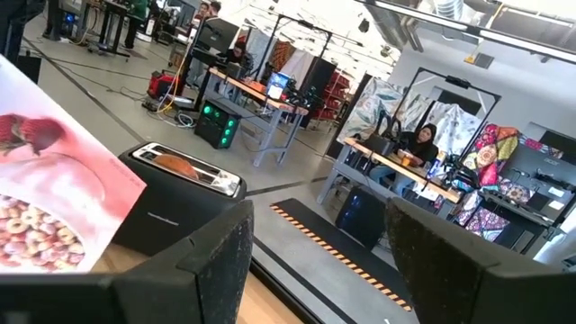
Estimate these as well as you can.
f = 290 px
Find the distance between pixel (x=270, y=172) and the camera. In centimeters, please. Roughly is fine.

It's about 358 cm away.

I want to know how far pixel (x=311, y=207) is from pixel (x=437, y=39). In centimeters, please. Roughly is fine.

Somewhere around 344 cm.

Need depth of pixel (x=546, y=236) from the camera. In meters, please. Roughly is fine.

2.58 m from the camera.

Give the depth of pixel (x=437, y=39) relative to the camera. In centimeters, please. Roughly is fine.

The camera is 452 cm from pixel (x=437, y=39).

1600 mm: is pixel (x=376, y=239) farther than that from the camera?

Yes.

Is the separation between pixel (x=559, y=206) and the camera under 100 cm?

No.

